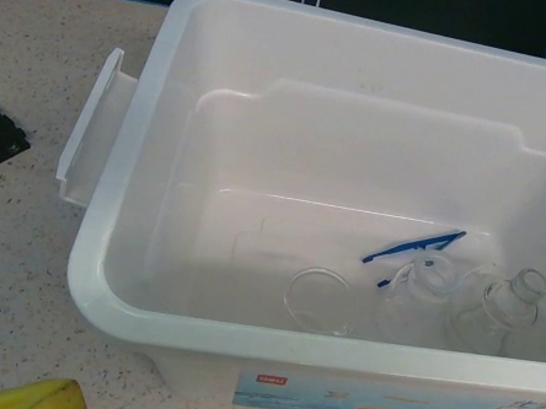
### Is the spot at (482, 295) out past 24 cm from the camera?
yep

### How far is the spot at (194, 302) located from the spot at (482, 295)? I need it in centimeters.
21.6 cm

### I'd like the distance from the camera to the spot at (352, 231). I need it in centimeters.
42.1 cm

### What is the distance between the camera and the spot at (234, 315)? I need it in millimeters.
363 mm

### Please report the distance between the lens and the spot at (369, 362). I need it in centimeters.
17.6 cm

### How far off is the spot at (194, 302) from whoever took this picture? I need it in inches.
14.4 in

